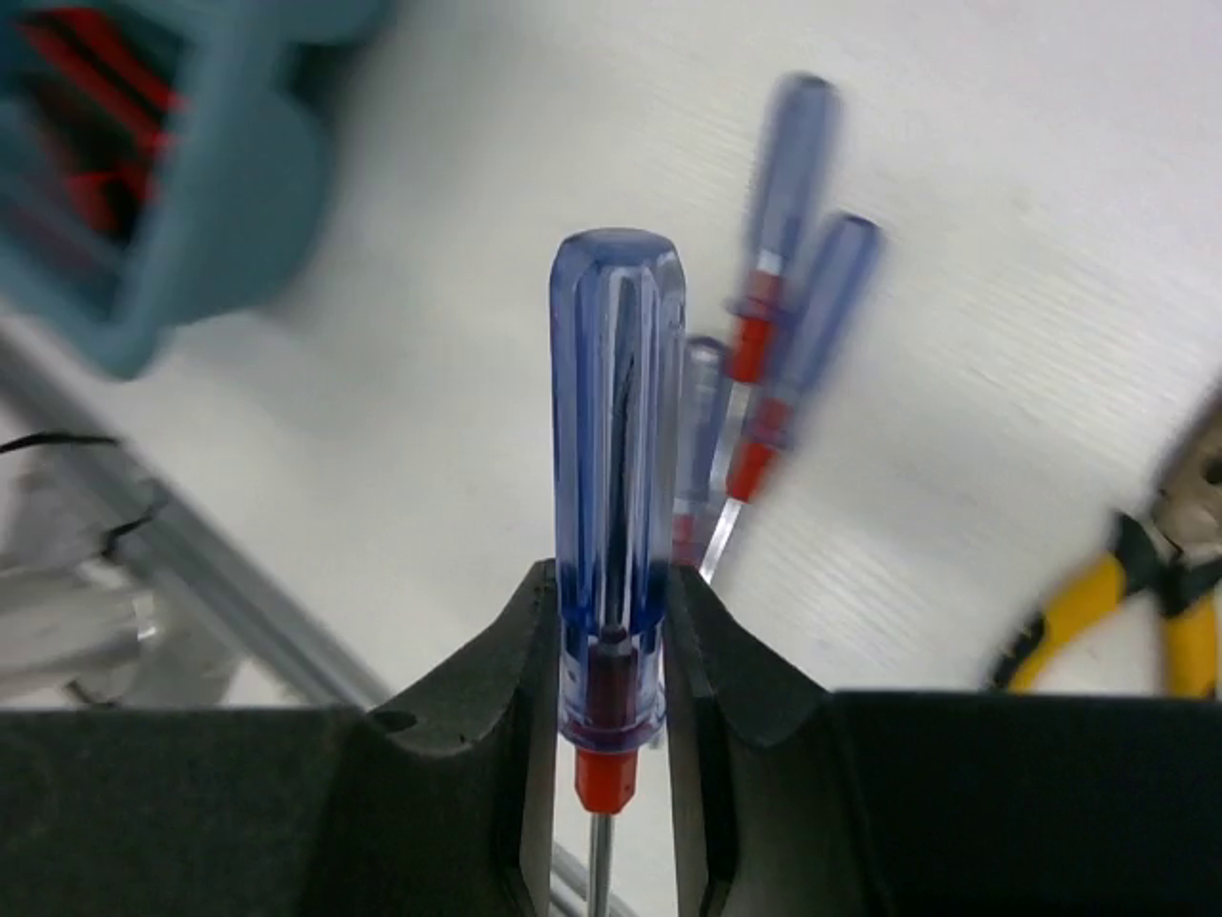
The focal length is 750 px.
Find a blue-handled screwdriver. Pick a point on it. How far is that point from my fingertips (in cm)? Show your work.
Where the fingertips would meet: at (610, 582), depth ≈ 14.9 cm
Blue-handled screwdriver: at (617, 277), depth ≈ 10.2 cm
Forward = object depth - fingertip depth = 10.2 - 14.9 = -4.7 cm
Right of the fingertips ≈ 0.2 cm
Down from the fingertips ≈ -4.9 cm
Total distance = √(forward² + right² + down²) = √((-4.7)² + 0.2² + (-4.9)²) = 6.8 cm
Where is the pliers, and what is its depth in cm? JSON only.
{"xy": [1165, 553], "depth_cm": 21.7}
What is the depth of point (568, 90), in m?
0.297
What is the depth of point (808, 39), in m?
0.258
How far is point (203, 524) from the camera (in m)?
0.405
